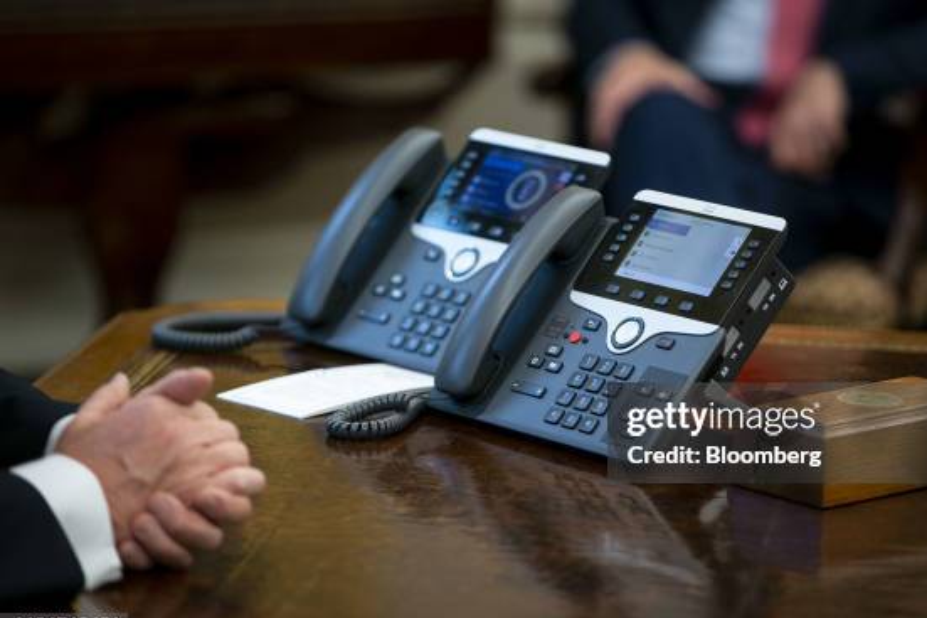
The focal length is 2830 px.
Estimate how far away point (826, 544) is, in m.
1.686
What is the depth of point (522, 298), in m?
1.937
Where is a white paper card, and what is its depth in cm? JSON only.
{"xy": [327, 389], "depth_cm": 199.9}
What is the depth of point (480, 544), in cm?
168.3
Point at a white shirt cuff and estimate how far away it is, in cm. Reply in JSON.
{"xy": [78, 512], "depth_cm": 163.3}
